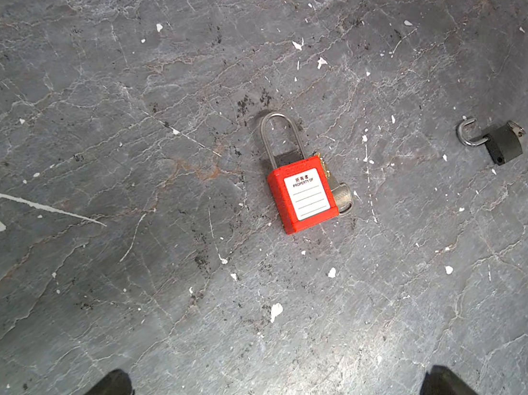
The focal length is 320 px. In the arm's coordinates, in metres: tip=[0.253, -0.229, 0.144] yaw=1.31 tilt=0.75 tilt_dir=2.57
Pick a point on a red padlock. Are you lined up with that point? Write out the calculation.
Red padlock: at (310, 195)
Going straight down, the gripper lands at: (221, 336)
Error right in the image: about 0.058 m
Error up in the image: about 0.090 m
Image right, in the arm's axes = (cos(yaw), sin(yaw)) = (cos(1.31), sin(1.31)) = (0.258, 0.966)
Image up, in the arm's axes = (-sin(yaw), cos(yaw)) = (-0.966, 0.258)
Move = error right * image right + error up * image up = 0.058 * (0.258, 0.966) + 0.090 * (-0.966, 0.258) = (-0.072, 0.079) m
New position = tip + move = (0.253, -0.229) + (-0.072, 0.079) = (0.181, -0.150) m
Distance to move = sqrt((-0.072)^2 + 0.079^2) = 0.107 m
Lined up (within 0.02 m)? 0.107 >= 0.02, so no
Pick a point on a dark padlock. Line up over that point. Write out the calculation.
Dark padlock: at (501, 140)
Going straight down, the gripper lands at: (221, 336)
Error right in the image: about 0.265 m
Error up in the image: about 0.160 m
Image right, in the arm's axes = (cos(yaw), sin(yaw)) = (cos(1.31), sin(1.31)) = (0.258, 0.966)
Image up, in the arm's axes = (-sin(yaw), cos(yaw)) = (-0.966, 0.258)
Move = error right * image right + error up * image up = 0.265 * (0.258, 0.966) + 0.160 * (-0.966, 0.258) = (-0.086, 0.297) m
New position = tip + move = (0.253, -0.229) + (-0.086, 0.297) = (0.167, 0.068) m
Distance to move = sqrt((-0.086)^2 + 0.297^2) = 0.309 m
Lined up before moving (within 0.02 m)? 0.309 >= 0.02, so no
